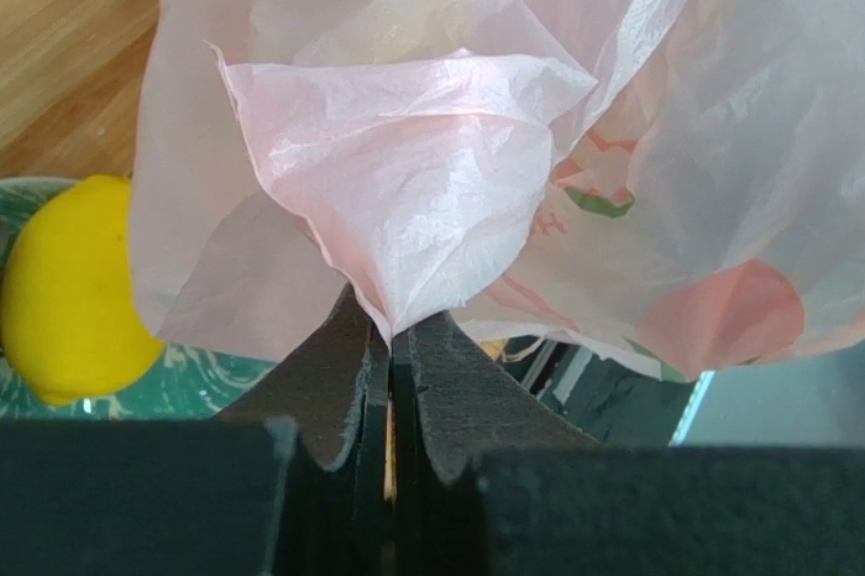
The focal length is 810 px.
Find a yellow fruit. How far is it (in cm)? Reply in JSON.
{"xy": [80, 345], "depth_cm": 29.0}
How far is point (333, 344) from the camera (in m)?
0.10
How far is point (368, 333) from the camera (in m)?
0.11
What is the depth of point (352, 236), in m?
0.12
